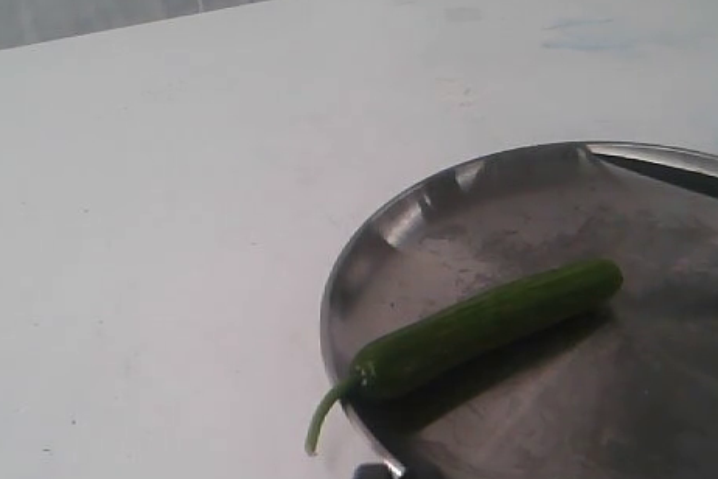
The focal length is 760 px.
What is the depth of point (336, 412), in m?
0.308
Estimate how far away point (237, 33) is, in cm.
65.7
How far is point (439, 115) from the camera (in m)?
0.506
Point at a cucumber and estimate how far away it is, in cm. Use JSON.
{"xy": [493, 319], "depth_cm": 30.8}
